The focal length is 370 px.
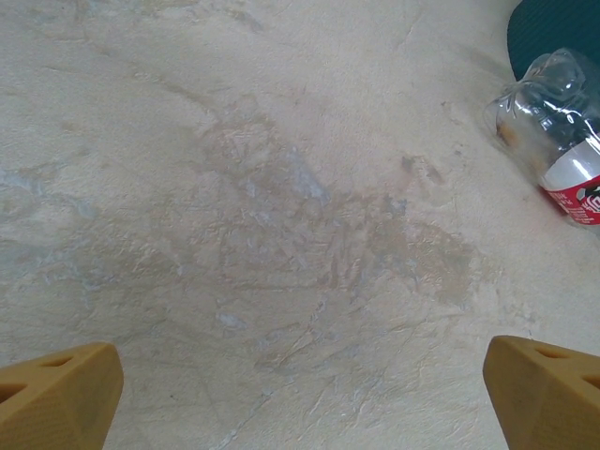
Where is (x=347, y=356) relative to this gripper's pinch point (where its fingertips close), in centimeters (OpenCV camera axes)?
(2.3, 2.7, 7.3)

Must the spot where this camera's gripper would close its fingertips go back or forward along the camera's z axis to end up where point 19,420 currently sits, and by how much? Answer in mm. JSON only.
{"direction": "back", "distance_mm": 30}

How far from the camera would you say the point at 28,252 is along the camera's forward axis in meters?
0.135

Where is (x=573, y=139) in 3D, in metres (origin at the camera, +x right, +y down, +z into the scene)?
(0.162, -0.049, 0.211)

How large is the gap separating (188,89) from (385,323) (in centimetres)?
15.0

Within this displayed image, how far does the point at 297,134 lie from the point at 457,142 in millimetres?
111

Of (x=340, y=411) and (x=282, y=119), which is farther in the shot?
(x=282, y=119)

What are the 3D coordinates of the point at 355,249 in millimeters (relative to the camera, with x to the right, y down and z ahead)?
(30, 14, 185)

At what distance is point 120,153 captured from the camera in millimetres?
158

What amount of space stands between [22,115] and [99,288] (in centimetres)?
7.9

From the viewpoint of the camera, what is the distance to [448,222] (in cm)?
21.2

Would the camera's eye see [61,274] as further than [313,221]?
No

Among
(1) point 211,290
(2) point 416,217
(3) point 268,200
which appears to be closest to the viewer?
(1) point 211,290

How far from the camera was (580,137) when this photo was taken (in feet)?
0.688

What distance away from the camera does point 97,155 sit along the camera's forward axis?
0.154 meters

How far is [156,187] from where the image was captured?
0.159 metres

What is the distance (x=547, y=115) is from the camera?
21.4 cm

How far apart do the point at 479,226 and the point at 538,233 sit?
0.166 ft

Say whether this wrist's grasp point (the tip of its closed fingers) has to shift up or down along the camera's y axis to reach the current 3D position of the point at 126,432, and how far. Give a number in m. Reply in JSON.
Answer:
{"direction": "down", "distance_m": 0.041}

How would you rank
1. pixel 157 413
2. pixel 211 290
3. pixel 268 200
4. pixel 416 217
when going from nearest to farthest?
pixel 157 413 → pixel 211 290 → pixel 268 200 → pixel 416 217

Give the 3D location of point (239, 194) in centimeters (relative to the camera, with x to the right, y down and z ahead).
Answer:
(-2.7, -1.3, 17.2)

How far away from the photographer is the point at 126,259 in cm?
14.6

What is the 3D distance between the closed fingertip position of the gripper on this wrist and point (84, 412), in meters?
0.051

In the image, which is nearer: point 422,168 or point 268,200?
point 268,200

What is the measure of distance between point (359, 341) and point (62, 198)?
142 millimetres

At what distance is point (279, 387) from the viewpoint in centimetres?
15.2

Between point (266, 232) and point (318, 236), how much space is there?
26mm
